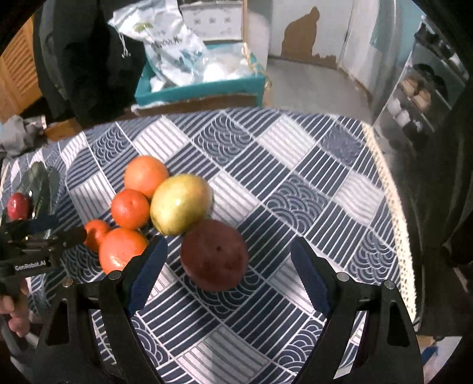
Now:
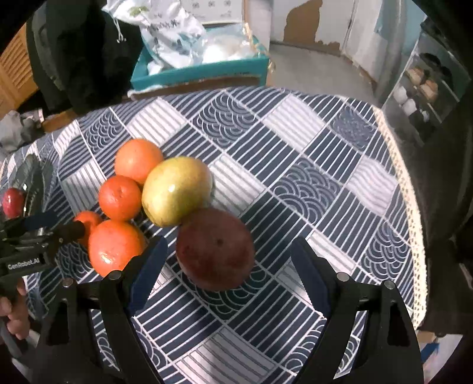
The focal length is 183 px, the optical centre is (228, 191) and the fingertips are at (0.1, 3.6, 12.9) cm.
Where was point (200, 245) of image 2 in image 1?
[201, 251]
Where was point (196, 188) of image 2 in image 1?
[198, 202]
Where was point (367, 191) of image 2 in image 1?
[353, 203]
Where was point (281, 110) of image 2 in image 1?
[274, 130]
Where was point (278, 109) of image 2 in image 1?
[272, 129]
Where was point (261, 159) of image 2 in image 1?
[256, 175]
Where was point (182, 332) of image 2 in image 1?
[183, 330]
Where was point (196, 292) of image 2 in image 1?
[197, 294]
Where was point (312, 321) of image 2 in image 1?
[301, 321]
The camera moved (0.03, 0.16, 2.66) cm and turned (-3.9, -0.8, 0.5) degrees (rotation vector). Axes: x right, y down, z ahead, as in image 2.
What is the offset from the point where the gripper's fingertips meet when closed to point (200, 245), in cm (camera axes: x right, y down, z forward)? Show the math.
In image 1: (201, 251)
Lens distortion: small
Corrected for the turn = (201, 251) rotated by (3.9, 0.8, -0.5) degrees = (205, 238)
Shift in y = 238 - 245 = -7 px, too small to triangulate
Estimated depth ≈ 13.2 cm
Right of the camera ≈ -2.1 cm
Down from the camera ≈ 4.1 cm
Offset = (right, down, depth) - fingertips = (-2.1, 4.1, 13.2) - (0.1, 3.6, 12.9) = (-2.2, 0.5, 0.3) cm
Is that point where the fingertips would close? maybe
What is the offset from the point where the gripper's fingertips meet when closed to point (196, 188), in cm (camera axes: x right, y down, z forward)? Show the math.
In image 1: (198, 202)
Lens distortion: small
Corrected for the turn = (198, 202) rotated by (3.9, 0.8, -0.5) degrees = (201, 190)
Shift in x = 201 - 196 = 5 px, too small to triangulate
Estimated depth ≈ 15.7 cm
Right of the camera = (x - centre x) * depth / focal length = (196 - 228) * 15.7 / 183 = -2.7 cm
Down from the camera = (y - centre y) * depth / focal length = (188 - 191) * 15.7 / 183 = -0.3 cm
Offset = (right, down, depth) - fingertips = (-2.7, -0.3, 15.7) - (0.1, 3.6, 12.9) = (-2.8, -3.9, 2.8) cm
Is that point where the fingertips would close? no
